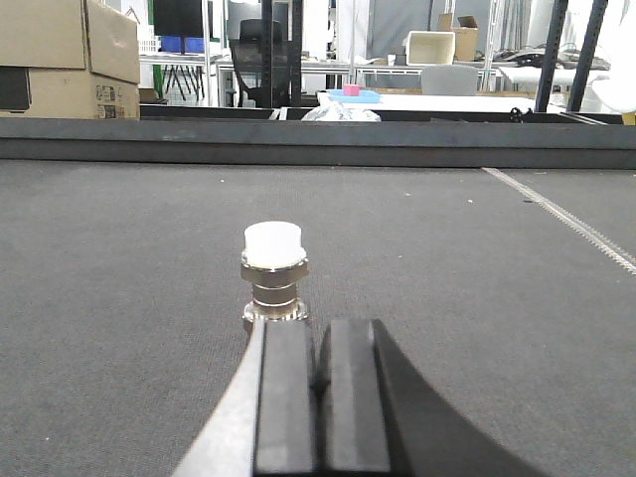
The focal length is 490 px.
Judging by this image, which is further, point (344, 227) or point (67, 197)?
point (67, 197)

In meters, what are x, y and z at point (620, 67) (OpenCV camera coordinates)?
(0.896, -0.460, 1.462)

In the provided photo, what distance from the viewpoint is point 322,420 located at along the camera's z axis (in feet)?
0.265

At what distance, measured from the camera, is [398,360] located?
96 mm

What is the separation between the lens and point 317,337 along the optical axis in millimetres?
409

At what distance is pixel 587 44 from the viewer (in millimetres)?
1734

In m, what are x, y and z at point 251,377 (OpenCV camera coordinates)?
(-0.012, 0.028, 0.090)

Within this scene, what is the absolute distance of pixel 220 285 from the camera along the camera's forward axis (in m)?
0.483

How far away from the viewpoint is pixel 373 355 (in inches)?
3.74

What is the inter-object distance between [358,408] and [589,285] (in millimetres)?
500

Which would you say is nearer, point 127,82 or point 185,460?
point 185,460

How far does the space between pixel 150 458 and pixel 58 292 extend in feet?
0.786

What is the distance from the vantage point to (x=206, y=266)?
522 mm

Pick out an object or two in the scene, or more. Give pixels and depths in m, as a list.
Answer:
- valve (273, 279): 0.348 m

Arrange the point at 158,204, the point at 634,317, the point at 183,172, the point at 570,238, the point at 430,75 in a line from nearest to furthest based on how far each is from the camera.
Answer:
the point at 634,317 < the point at 570,238 < the point at 158,204 < the point at 183,172 < the point at 430,75

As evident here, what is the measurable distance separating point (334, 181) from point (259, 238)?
0.476 meters

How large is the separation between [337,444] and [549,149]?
956 mm

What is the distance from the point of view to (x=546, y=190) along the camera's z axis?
79.6 centimetres
